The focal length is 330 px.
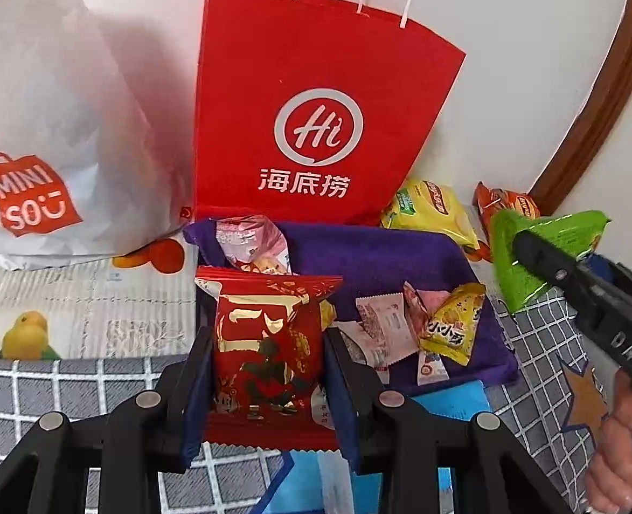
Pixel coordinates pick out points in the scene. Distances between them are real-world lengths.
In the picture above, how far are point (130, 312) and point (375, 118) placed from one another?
298 mm

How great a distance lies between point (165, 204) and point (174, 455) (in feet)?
1.008

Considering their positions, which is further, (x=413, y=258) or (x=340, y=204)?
(x=413, y=258)

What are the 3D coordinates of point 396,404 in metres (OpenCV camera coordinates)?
(0.022, 0.037, 0.077)

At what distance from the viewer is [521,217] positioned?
0.173 metres

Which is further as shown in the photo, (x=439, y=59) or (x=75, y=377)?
(x=439, y=59)

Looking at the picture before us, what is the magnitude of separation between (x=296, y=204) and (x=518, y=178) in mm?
509

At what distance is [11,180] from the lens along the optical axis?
183 mm

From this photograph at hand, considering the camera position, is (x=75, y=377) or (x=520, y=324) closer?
(x=75, y=377)

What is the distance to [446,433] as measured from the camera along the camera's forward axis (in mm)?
72

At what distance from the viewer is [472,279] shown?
15.81 inches

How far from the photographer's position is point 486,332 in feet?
1.127

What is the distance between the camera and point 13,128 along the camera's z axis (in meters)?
0.145

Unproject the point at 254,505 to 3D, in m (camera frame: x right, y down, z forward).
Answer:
(-0.040, 0.193, 0.201)

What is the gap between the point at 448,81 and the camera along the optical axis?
26.0cm

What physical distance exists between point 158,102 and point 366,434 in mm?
369

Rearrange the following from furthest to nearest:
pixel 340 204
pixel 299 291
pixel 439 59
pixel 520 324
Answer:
pixel 520 324 > pixel 340 204 > pixel 439 59 > pixel 299 291

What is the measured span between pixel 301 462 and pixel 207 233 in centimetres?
23.6

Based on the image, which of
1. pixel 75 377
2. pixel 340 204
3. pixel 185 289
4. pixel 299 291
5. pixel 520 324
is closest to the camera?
pixel 299 291

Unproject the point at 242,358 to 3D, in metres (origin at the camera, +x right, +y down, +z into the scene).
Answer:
(-0.022, 0.031, 0.097)

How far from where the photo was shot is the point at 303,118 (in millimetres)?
276

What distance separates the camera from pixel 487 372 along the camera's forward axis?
0.303 meters

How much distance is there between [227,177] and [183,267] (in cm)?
10.7
